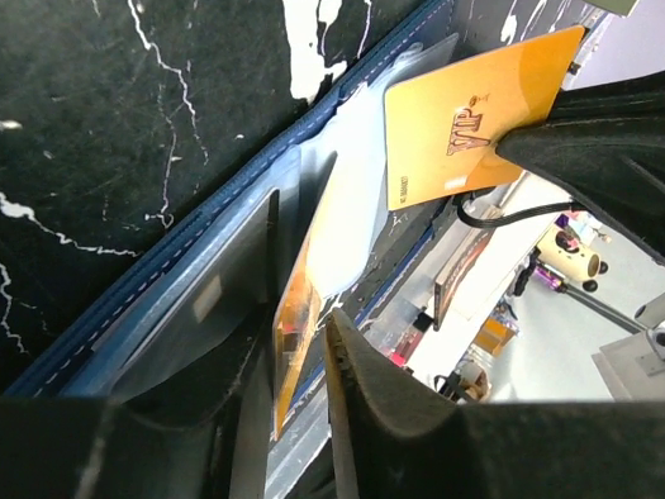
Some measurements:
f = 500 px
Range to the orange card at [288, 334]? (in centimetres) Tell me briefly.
13.9 centimeters.

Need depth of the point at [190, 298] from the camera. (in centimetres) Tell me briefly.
9.9 centimeters.

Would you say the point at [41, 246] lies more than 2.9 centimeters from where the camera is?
yes

